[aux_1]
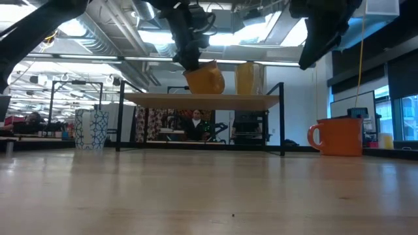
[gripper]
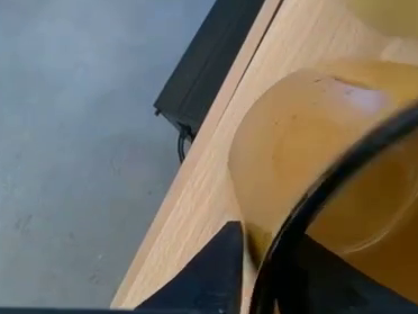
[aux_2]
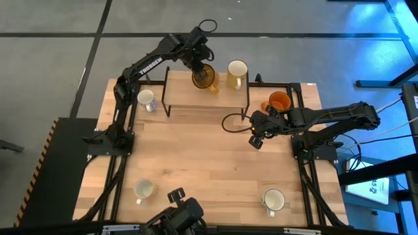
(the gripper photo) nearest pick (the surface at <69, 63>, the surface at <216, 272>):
surface at <216, 272>
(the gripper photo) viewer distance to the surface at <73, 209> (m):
1.25
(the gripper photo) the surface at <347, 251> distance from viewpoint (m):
0.16
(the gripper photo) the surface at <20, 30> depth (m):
1.40
